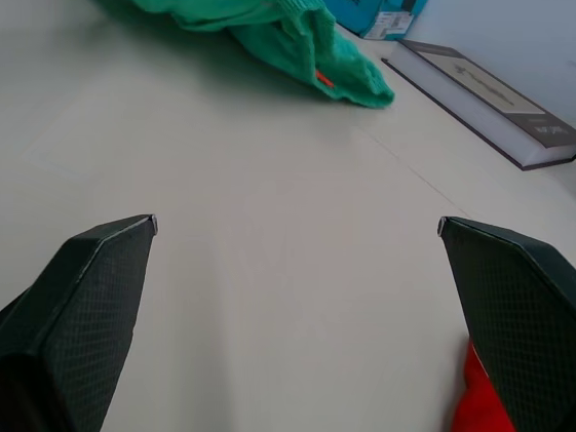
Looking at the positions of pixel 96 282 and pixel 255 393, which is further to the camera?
pixel 255 393

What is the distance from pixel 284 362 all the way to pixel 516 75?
2.108ft

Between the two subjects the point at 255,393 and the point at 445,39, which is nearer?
the point at 255,393

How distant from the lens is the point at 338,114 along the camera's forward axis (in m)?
0.37

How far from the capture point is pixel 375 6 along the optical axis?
61.5 cm

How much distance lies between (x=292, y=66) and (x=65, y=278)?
0.33 metres

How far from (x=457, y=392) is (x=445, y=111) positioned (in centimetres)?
40.1

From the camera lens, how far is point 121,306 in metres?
0.08

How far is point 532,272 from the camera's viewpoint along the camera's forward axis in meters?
0.07

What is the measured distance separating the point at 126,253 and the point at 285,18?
0.896 ft

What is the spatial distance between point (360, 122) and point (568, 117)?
1.324 ft

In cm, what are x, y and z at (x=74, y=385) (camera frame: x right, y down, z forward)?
(-3.3, 2.6, 6.1)

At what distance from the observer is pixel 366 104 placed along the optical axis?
16.14 inches

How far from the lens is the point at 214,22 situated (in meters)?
0.32

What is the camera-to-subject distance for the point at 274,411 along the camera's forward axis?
0.485ft

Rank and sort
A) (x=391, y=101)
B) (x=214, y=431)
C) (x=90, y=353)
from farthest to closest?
(x=391, y=101)
(x=214, y=431)
(x=90, y=353)

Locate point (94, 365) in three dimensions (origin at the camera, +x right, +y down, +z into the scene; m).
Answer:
(-0.032, 0.025, 0.067)

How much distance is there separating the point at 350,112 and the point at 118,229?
33.6 cm

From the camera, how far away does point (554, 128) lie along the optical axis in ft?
1.73

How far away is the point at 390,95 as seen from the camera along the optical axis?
0.43 meters

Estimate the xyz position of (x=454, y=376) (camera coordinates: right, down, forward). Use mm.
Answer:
(77, 75, 190)

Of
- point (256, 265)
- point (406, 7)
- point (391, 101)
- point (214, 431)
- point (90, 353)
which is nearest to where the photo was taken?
point (90, 353)

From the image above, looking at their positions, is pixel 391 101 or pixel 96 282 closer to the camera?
pixel 96 282
